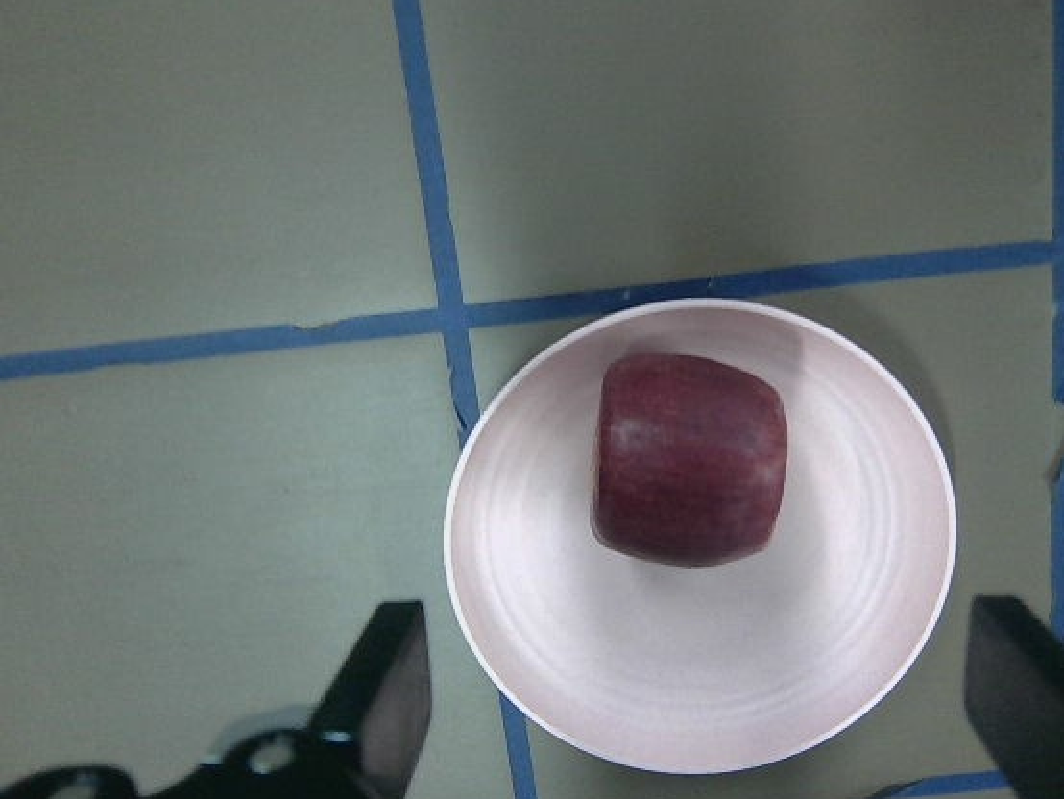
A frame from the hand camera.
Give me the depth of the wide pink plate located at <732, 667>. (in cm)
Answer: 38.3 cm
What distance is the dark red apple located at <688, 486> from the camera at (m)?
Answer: 0.289 m
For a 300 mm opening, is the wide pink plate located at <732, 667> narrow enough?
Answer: yep
